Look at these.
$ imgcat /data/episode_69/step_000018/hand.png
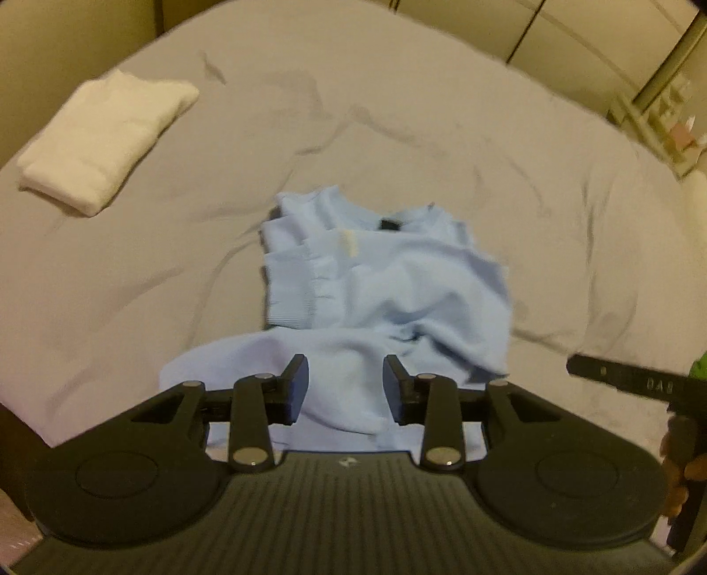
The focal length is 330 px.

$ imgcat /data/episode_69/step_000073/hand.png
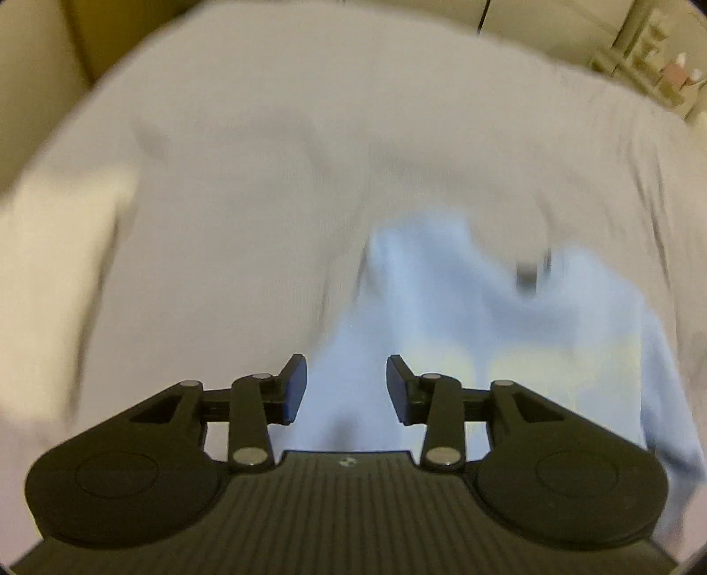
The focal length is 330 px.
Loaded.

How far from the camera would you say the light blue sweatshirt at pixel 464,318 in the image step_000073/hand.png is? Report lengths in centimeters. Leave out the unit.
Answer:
32.0
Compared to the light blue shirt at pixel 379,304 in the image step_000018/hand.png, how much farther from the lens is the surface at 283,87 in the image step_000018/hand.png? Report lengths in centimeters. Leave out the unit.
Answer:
18.9
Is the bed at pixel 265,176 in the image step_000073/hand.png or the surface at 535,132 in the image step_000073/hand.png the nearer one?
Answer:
bed at pixel 265,176 in the image step_000073/hand.png
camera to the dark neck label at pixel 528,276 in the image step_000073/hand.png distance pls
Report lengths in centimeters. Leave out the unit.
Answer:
35.2
